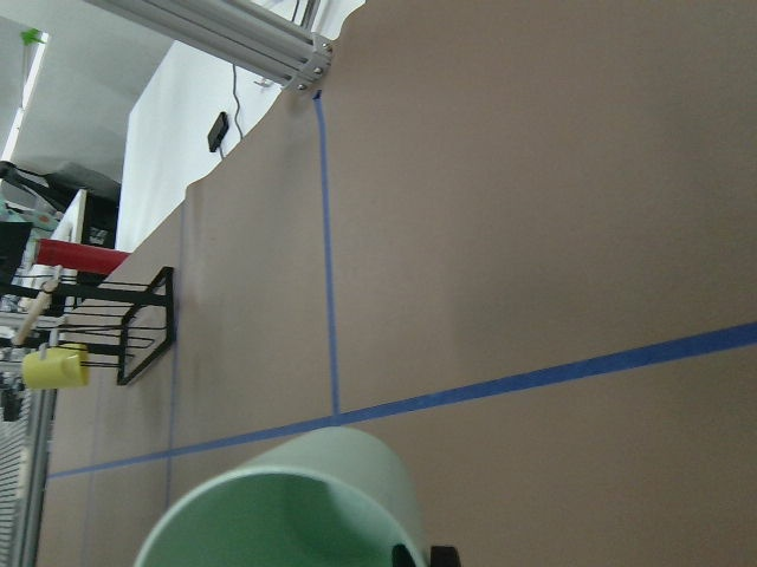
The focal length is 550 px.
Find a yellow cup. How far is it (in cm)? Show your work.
Location: (56, 371)
Endpoints: (53, 347), (56, 387)
Size in the image = sqrt((56 - 53)^2 + (387 - 347)^2) = 40 px
True size ≈ 6.4 cm
Distance = focal length * true size / size in the image = 550 * 6.4 / 40 = 88.0 cm
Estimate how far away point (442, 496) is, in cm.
39.1
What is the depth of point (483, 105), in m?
0.416
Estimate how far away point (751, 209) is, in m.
0.269
